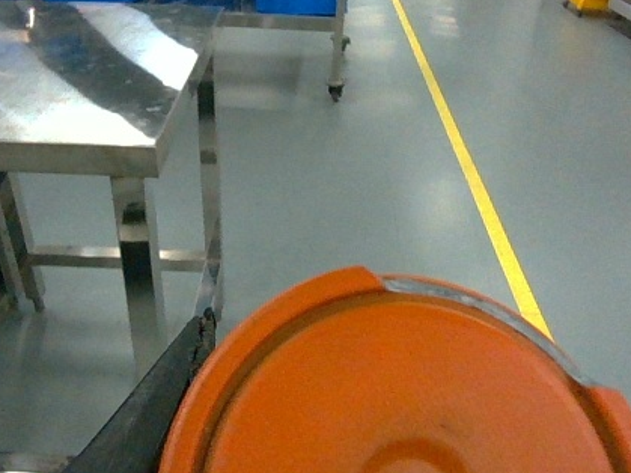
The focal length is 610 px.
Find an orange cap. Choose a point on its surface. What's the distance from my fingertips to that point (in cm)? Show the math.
Where the fingertips would meet: at (329, 333), depth ≈ 10.1 cm
Orange cap: at (386, 401), depth ≈ 6.7 cm
Forward = object depth − fingertip depth = 6.7 − 10.1 = -3.4 cm
Right of the fingertips ≈ 0.3 cm
Down from the fingertips ≈ 0.0 cm
Straight-line distance = √(forward² + right² + down²) = √((-3.4)² + 0.3² + 0.0²) = 3.4 cm
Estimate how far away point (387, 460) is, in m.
0.066
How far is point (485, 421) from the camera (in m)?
0.069
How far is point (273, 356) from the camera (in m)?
0.069
